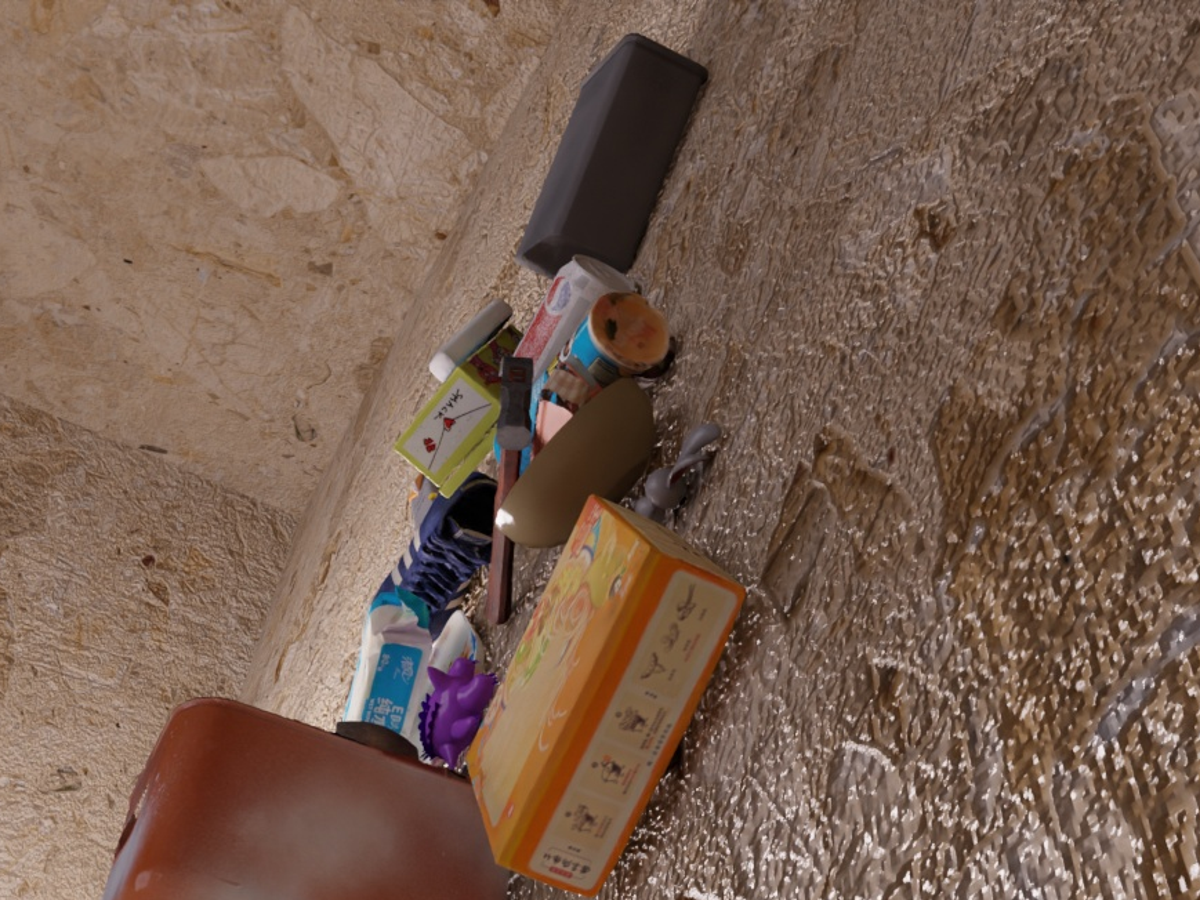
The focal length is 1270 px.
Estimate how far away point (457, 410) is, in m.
1.28
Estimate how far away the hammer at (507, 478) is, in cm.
105.2
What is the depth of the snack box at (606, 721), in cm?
74.7
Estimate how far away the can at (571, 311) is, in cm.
122.2
